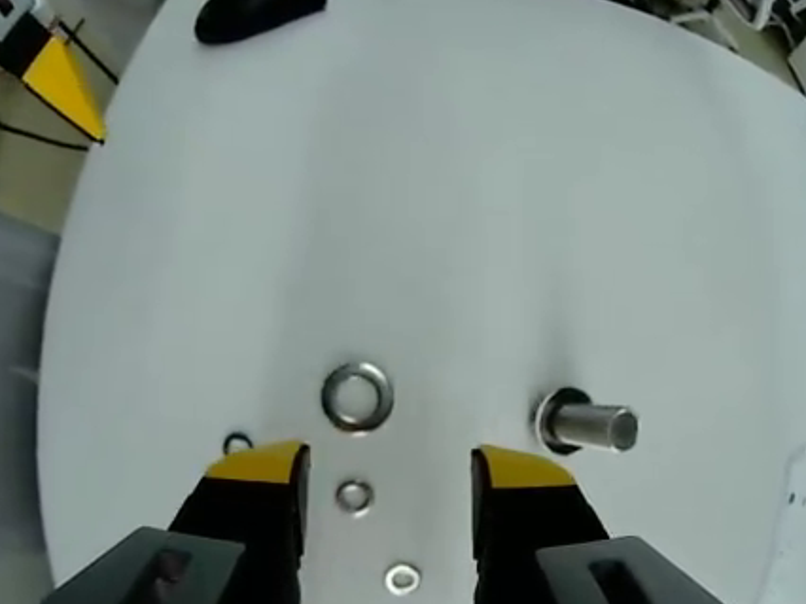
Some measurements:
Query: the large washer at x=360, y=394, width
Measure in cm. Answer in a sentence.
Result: My estimate is 3.6 cm.
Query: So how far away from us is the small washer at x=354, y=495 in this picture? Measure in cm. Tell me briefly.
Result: 18.1 cm.
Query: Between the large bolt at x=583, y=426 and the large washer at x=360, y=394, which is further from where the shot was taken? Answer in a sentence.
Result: The farther one is the large washer.
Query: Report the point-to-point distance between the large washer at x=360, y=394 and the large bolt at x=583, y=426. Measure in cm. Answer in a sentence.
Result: I get 10.8 cm.
